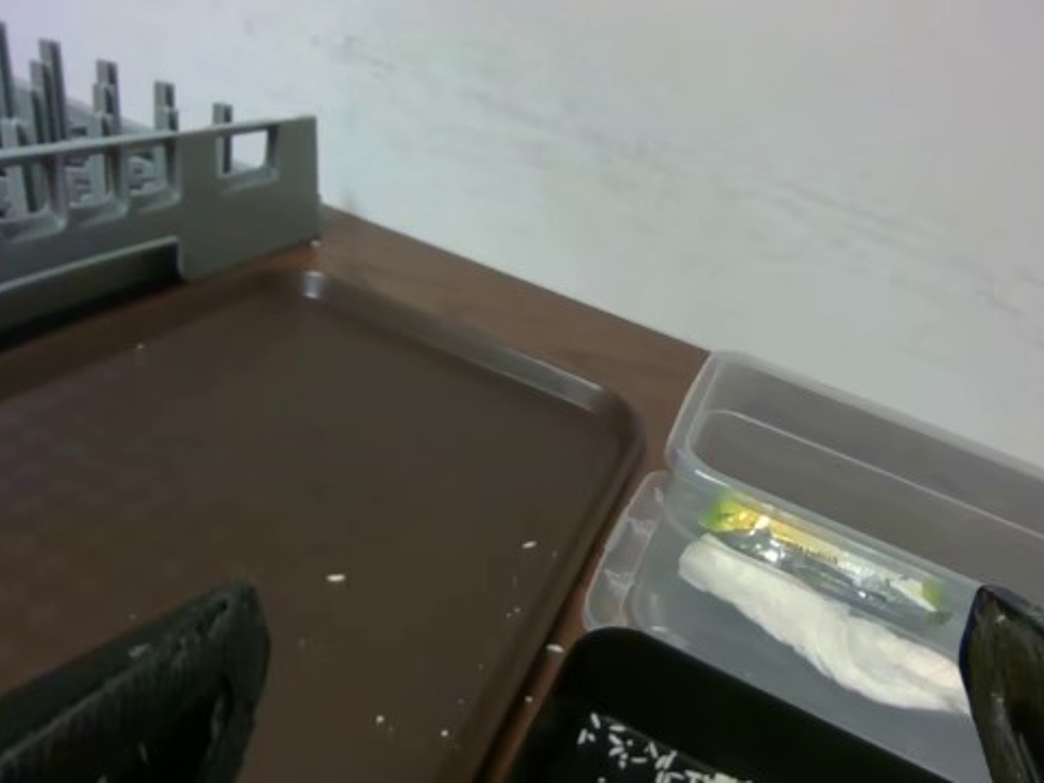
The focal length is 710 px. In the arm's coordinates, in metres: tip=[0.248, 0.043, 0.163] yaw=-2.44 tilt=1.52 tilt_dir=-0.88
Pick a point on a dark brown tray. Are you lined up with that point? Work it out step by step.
Dark brown tray: pixel (275, 436)
Where the gripper would land if lowered straight down: below the image
Error right in the image ≈ -0.143 m
Error up in the image ≈ 0.246 m
Image right, in the arm's axes = (cos(yaw), sin(yaw)) = (cos(-2.44), sin(-2.44)) = (-0.764, -0.645)
Image up, in the arm's axes = (-sin(yaw), cos(yaw)) = (0.645, -0.764)
Move = error right * image right + error up * image up = -0.143 * (-0.764, -0.645) + 0.246 * (0.645, -0.764) = (0.268, -0.096) m
Goal = tip + move = (0.248, 0.043) + (0.268, -0.096) = (0.516, -0.053) m
Length of the move = sqrt(0.268^2 + (-0.096)^2) = 0.285 m
Lined up (within 0.02 m)? 0.285 >= 0.02, so no
